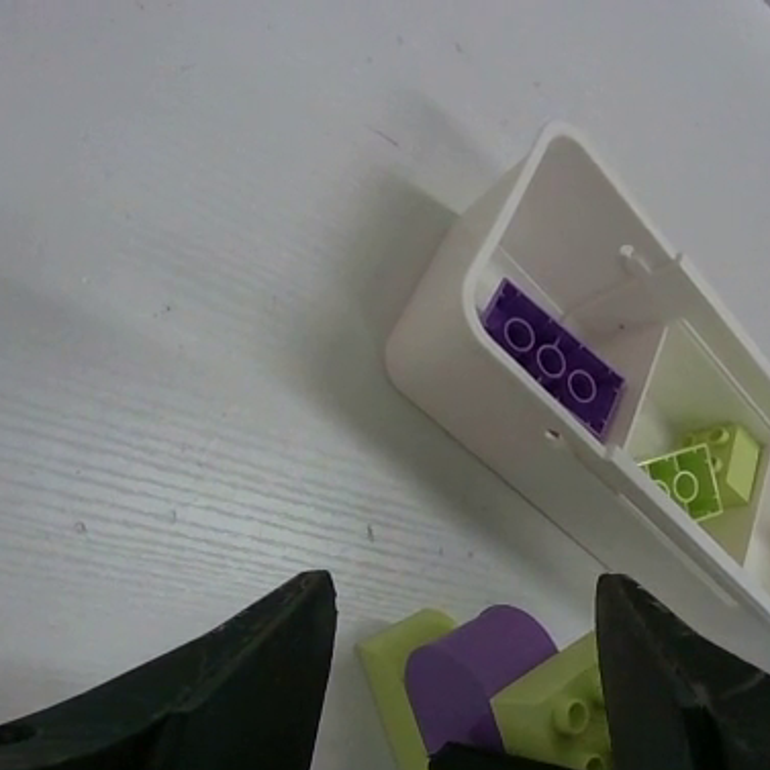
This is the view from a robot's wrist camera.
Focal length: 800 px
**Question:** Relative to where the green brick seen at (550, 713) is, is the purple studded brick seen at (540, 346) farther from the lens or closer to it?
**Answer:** Farther

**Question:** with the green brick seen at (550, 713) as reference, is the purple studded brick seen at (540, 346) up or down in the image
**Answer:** Up

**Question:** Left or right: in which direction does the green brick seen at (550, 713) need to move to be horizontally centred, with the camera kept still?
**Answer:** Left

